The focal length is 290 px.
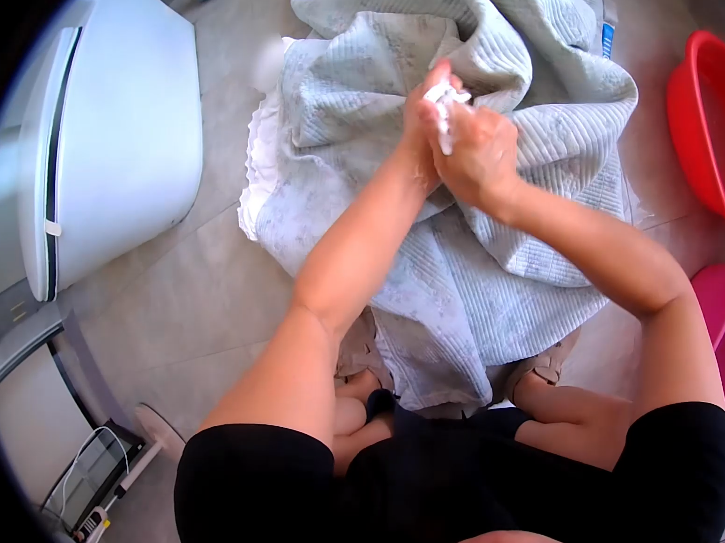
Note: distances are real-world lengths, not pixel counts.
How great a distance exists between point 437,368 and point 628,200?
50.1 centimetres

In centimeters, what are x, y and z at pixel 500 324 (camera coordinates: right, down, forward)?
(24.6, 9.5, 46.7)

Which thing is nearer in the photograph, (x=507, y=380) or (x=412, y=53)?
(x=412, y=53)

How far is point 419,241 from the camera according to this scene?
44.8 centimetres

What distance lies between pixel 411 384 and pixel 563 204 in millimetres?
478

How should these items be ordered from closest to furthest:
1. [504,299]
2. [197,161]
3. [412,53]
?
[412,53] → [504,299] → [197,161]

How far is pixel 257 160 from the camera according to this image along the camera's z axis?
501mm

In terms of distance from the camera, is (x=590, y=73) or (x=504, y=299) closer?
(x=590, y=73)

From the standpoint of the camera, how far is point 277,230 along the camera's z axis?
1.416ft

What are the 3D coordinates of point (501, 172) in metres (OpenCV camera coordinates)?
(0.112, -0.084, 0.207)

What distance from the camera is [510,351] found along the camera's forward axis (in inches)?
17.53

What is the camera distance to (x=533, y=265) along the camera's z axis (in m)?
0.419

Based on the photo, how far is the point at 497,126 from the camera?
0.185 meters

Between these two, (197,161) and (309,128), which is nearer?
(309,128)

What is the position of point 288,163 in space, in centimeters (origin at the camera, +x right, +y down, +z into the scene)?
(-14.1, -19.8, 49.0)

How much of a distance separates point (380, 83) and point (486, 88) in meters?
0.154

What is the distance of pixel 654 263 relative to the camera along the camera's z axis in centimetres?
14.4

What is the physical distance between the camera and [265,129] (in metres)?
0.482

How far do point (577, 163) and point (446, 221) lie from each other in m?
0.240

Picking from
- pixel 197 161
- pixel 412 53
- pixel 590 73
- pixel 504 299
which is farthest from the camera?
pixel 197 161

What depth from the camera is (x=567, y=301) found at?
401 mm

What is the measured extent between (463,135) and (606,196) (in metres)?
0.359

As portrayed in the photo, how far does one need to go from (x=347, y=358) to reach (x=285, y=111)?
1.517ft
